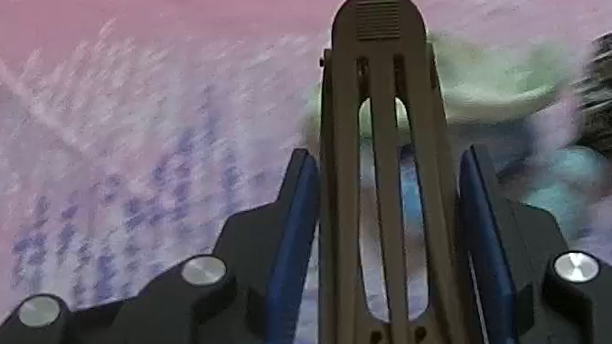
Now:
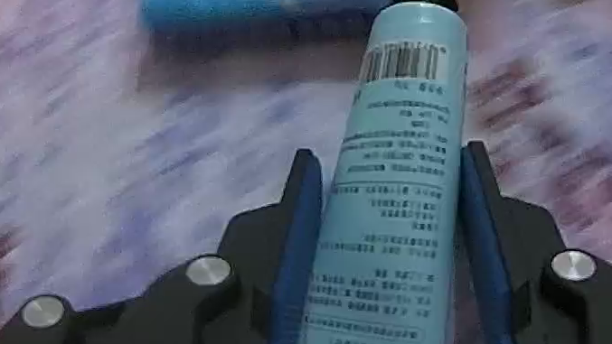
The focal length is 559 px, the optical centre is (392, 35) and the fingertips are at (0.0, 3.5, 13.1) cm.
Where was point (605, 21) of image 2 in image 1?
[600, 208]
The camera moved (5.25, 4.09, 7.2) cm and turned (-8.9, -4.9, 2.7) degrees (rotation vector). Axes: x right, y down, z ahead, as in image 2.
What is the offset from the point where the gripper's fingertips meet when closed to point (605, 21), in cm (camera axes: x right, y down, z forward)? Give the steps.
In image 1: (600, 208)
Lens distortion: too large to triangulate
Depth ≈ 15.5 cm
Right of the camera ≈ 6.2 cm
Down from the camera ≈ -0.4 cm
Offset = (right, down, depth) - fingertips = (6.2, -0.4, 15.5) - (0.0, 3.5, 13.1) = (6.2, -3.9, 2.4) cm
If I closed now, would that point be between the fingertips? no
